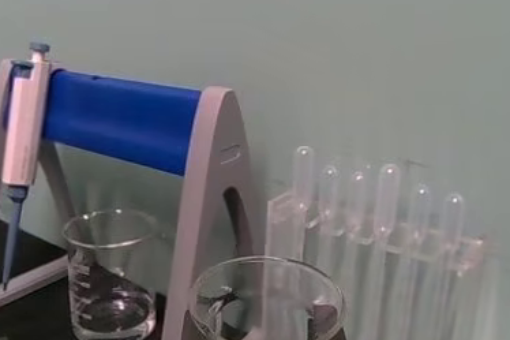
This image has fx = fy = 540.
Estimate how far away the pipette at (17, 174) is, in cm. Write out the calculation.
True size ≈ 23.6 cm
Opposite edges: (3, 287), (35, 43)
Size in the image = √((35 - 3)² + (287 - 43)²) = 246 px
Distance = focal length × true size / size in the image = 540 × 23.6 / 246 = 51.8 cm
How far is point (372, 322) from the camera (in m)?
0.460
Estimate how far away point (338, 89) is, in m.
0.444
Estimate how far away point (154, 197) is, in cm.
60.5
